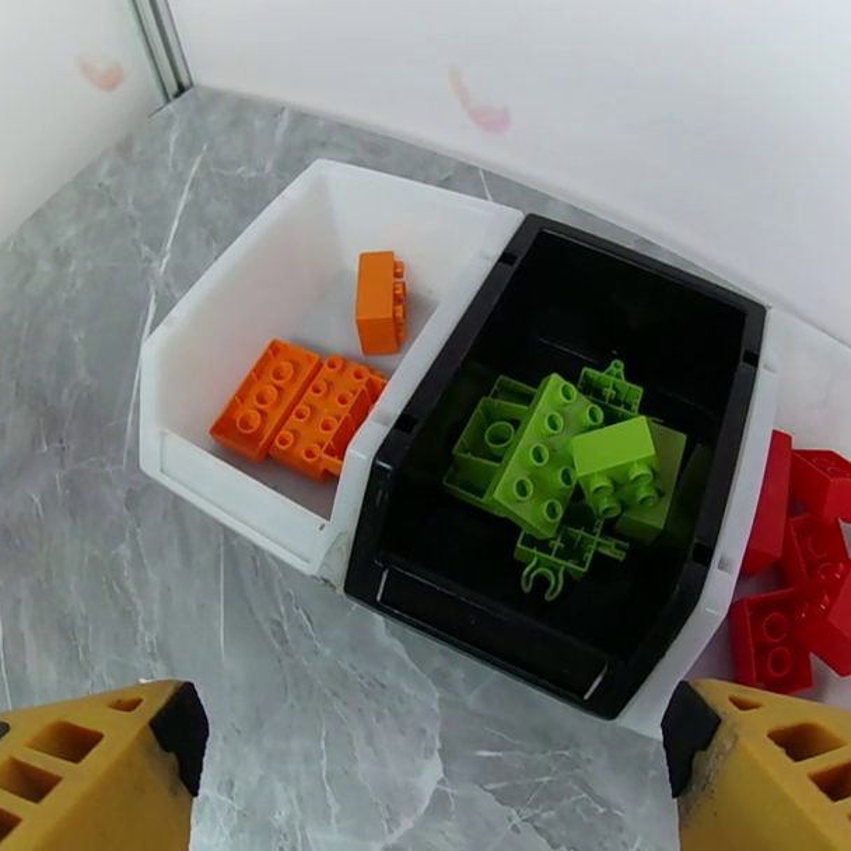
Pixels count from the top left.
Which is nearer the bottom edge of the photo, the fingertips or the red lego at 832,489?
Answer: the fingertips
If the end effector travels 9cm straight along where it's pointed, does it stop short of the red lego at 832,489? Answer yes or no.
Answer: yes
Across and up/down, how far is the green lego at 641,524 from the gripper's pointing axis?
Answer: right 8.7cm; down 5.5cm
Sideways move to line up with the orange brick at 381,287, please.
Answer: left 2.6cm
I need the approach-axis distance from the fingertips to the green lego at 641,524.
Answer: about 12.9cm
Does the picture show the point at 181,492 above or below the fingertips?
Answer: above
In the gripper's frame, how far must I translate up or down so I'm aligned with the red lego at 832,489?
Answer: down 3.6cm
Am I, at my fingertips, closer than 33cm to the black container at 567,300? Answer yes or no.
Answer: yes
